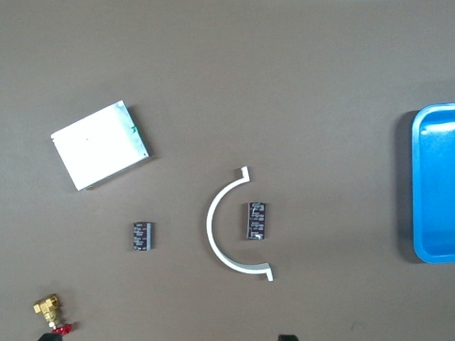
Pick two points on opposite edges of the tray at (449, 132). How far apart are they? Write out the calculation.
Physical span ≈ 26.0 cm
Edges: (451, 103), (451, 261)
Span in the image = 261 - 103 = 158 px
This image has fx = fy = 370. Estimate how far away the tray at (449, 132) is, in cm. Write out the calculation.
Depth = focal length * physical span / span in the image = 370 * 26.0 / 158 = 60.9 cm
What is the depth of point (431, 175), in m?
0.626
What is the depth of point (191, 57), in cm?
60.7
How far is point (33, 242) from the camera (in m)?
0.642
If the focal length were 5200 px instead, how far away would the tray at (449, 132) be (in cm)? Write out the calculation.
Depth = focal length * physical span / span in the image = 5200 * 26.0 / 158 = 855.7 cm
